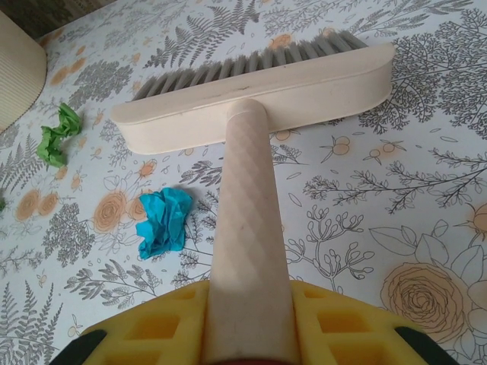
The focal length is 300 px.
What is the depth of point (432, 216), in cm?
16.5
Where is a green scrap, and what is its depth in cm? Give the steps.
Pixel: (59, 133)
Edge pixels: (46, 162), (70, 107)
Apparent size = sqrt((70 - 46)^2 + (162 - 107)^2) = 60 px
Physical size ≈ 7.3 cm
Distance from the camera = focal length * physical size / apparent size = 300 * 7.3 / 60 = 36.5 cm
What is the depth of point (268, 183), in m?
0.105
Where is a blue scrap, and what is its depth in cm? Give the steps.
Pixel: (164, 220)
Edge pixels: (158, 255), (167, 187)
Apparent size = sqrt((167 - 158)^2 + (255 - 187)^2) = 69 px
Physical size ≈ 5.4 cm
Distance from the camera = focal length * physical size / apparent size = 300 * 5.4 / 69 = 23.5 cm
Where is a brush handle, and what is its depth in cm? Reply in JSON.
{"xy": [248, 251], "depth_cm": 8.2}
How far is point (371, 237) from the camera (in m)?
0.174
